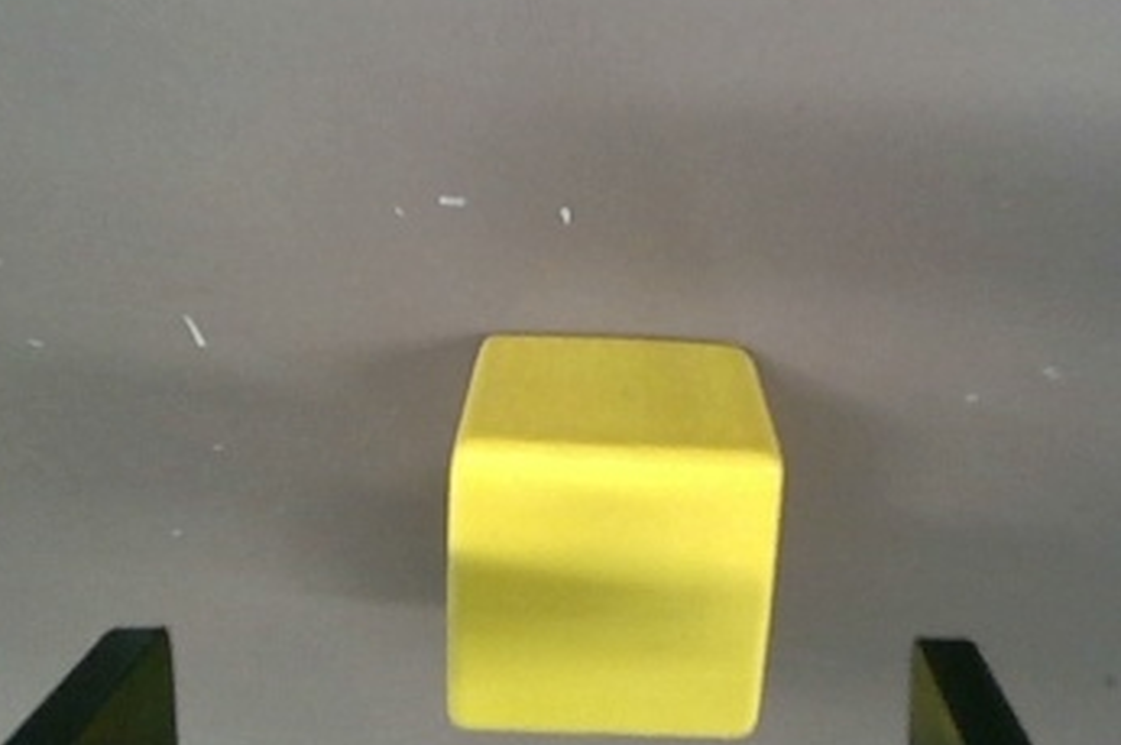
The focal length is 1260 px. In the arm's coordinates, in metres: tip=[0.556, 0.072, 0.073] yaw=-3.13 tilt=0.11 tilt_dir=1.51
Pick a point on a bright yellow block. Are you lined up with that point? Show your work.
Bright yellow block: at (617, 458)
Going straight down, the gripper lands at: (565, 560)
Gap right in the picture ≈ 0.009 m
Gap up in the picture ≈ 0.015 m
Picture right, in the arm's axes = (cos(yaw), sin(yaw)) = (cos(-3.13), sin(-3.13)) = (-1.000, -0.012)
Picture up, in the arm's axes = (-sin(yaw), cos(yaw)) = (0.012, -1.000)
Move = gap right * picture right + gap up * picture up = 0.009 * (-1.000, -0.012) + 0.015 * (0.012, -1.000) = (-0.009, -0.015) m
Target = tip + move = (0.556, 0.072) + (-0.009, -0.015) = (0.547, 0.057) m
Distance to move = sqrt((-0.009)^2 + (-0.015)^2) = 0.017 m
Lined up (within 0.02 m)? 0.017 < 0.02, so yes
